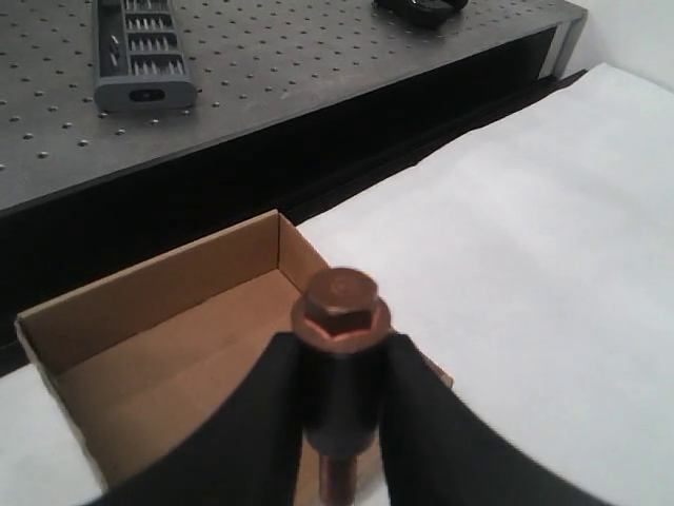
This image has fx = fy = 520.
more remote of the spot at (141, 50) and the spot at (536, 390) - the spot at (141, 50)
the spot at (367, 205) depth - 41 cm
the spot at (101, 154) distance from the spot at (123, 190) - 3 cm
viewer distance to the spot at (123, 190) - 33 cm
depth at the spot at (62, 104) - 37 cm
the spot at (82, 277) distance from lens - 34 cm
the spot at (101, 154) depth from viewpoint - 33 cm
distance between the spot at (82, 277) and the spot at (141, 50) - 18 cm
